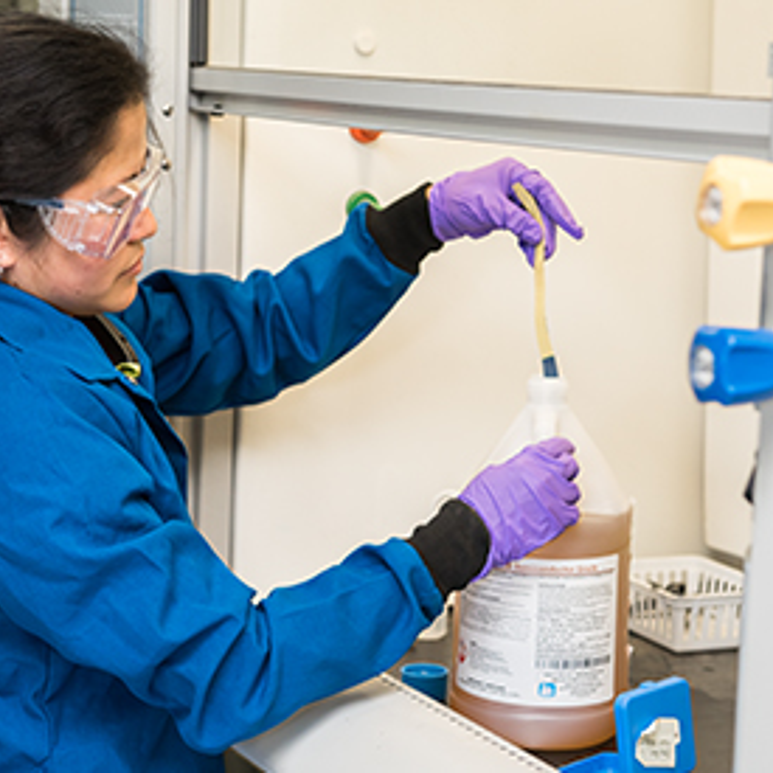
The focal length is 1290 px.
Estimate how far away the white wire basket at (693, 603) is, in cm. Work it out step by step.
Opposite edges: (630, 602), (742, 602)
Real span ≈ 13.2 cm
Span in pixels = 742 - 630 = 112 px
Distance = focal length · real span / span in pixels = 1290 · 13.2 / 112 = 152.0 cm
